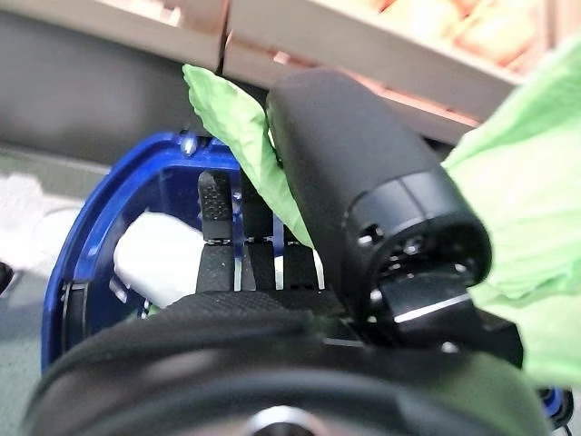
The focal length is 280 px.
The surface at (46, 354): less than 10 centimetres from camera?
No.
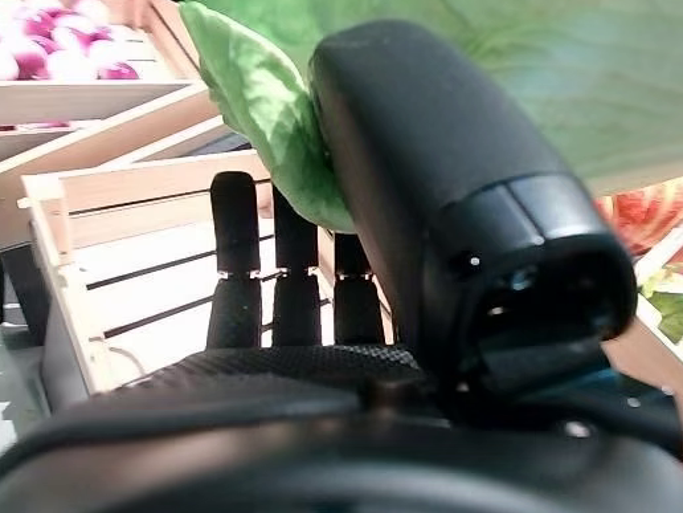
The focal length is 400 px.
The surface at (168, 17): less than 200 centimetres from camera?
Yes.
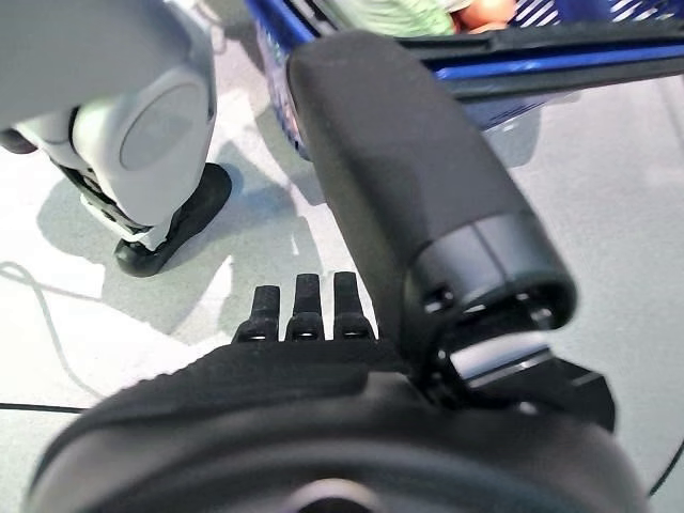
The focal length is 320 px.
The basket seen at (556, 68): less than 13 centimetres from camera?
No.
